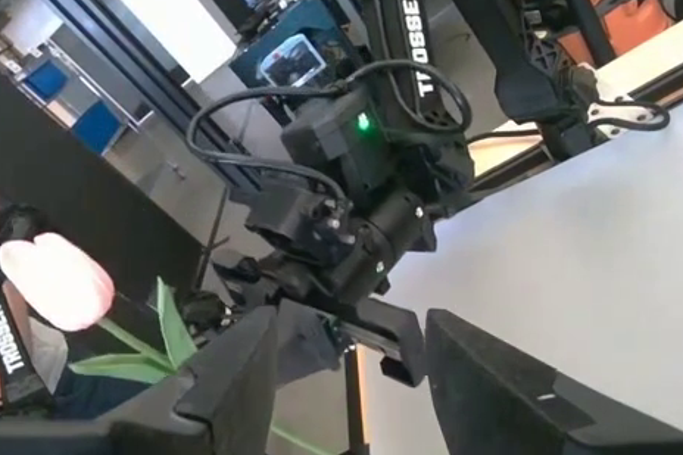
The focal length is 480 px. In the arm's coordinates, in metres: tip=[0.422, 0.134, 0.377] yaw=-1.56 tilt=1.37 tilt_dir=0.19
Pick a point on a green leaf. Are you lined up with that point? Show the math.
Green leaf: at (178, 336)
Going straight down, the gripper lands: below the picture
Offset right in the picture ≈ -0.126 m
Offset up in the picture ≈ 0.092 m
Picture right, in the arm's axes = (cos(yaw), sin(yaw)) = (cos(-1.56), sin(-1.56)) = (0.011, -1.000)
Picture up, in the arm's axes = (-sin(yaw), cos(yaw)) = (1.000, 0.011)
Move = offset right * picture right + offset up * picture up = -0.126 * (0.011, -1.000) + 0.092 * (1.000, 0.011) = (0.091, 0.127) m
Goal = tip + move = (0.422, 0.134) + (0.091, 0.127) = (0.513, 0.261) m
Length of the move = sqrt(0.091^2 + 0.127^2) = 0.156 m
Lined up (within 0.02 m)? 0.156 >= 0.02, so no
